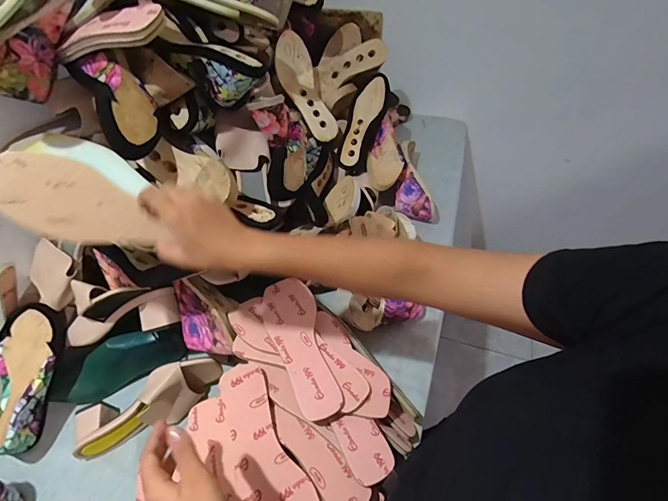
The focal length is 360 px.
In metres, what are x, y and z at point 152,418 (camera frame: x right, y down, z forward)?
(-0.283, 0.261, 0.556)

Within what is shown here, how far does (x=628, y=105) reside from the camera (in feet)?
2.791

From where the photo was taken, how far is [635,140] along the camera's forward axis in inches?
38.51

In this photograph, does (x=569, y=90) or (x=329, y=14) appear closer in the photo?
(x=569, y=90)

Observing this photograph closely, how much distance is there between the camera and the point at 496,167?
122.6 cm

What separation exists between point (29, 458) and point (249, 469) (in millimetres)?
403

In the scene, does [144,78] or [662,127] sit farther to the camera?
[662,127]

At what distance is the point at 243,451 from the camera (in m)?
0.444

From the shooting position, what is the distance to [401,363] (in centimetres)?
61.4

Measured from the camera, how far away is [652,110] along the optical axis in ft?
2.840

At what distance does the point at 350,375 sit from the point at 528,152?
3.226 ft

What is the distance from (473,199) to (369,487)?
1.132 m

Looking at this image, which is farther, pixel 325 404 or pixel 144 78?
pixel 144 78

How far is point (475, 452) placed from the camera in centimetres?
43.3

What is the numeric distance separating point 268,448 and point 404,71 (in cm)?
91.7

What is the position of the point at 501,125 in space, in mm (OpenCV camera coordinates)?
(482, -362, 1031)

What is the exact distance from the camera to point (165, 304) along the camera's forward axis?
1.834 ft

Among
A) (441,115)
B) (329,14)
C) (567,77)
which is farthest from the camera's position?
(441,115)

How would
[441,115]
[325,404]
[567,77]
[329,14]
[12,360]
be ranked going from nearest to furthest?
[325,404] → [12,360] → [567,77] → [329,14] → [441,115]

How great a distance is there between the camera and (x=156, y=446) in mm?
346

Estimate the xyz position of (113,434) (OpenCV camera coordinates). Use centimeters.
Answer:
(-33.5, 28.0, 54.3)

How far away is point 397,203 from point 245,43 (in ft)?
1.490

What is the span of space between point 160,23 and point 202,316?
0.408m
